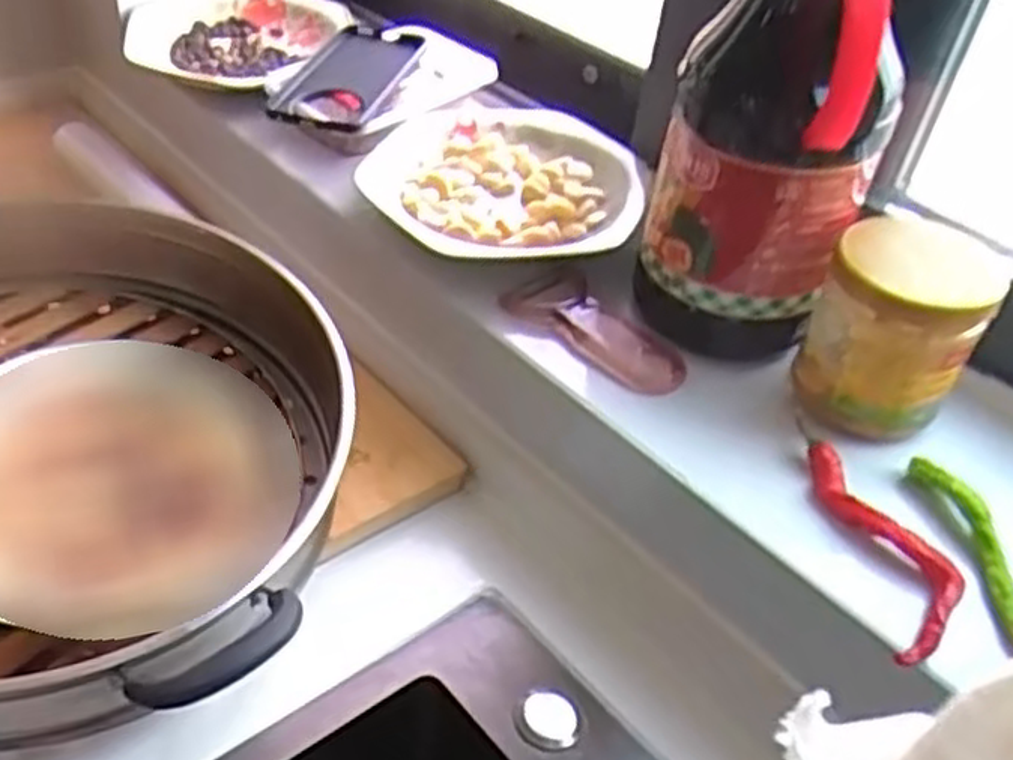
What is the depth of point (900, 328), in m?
0.503
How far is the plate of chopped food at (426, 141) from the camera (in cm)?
69.9
